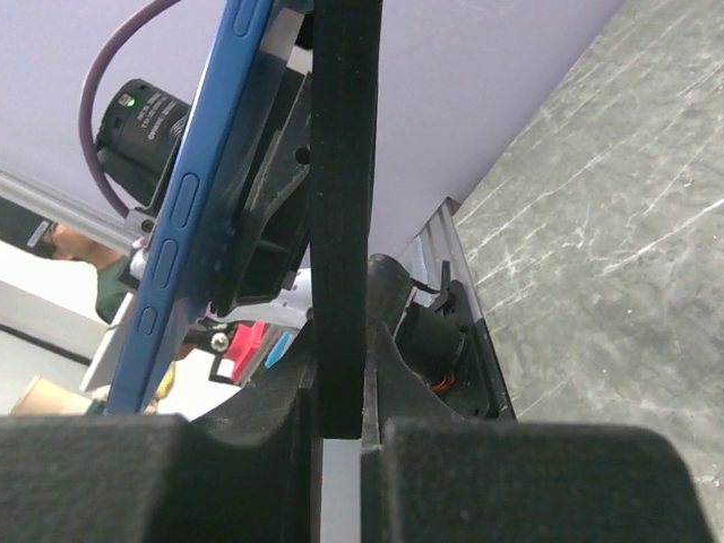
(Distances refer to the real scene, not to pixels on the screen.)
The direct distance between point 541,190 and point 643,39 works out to 17 cm.
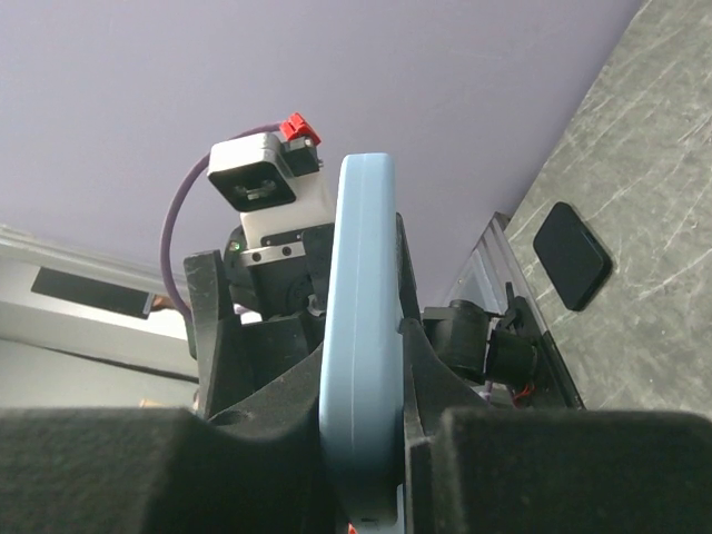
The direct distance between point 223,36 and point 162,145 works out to 19 cm.
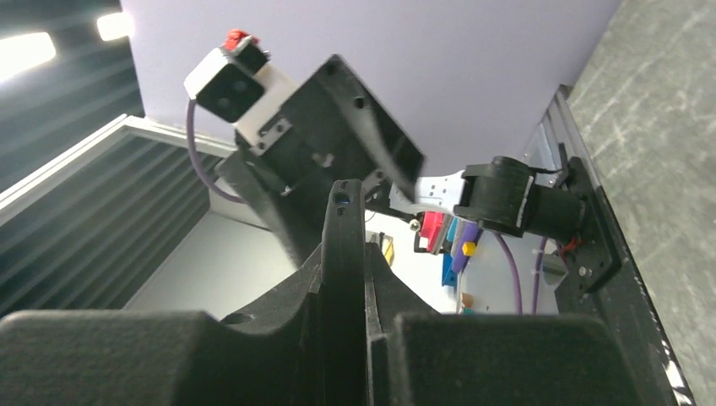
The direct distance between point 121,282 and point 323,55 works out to 286 cm.
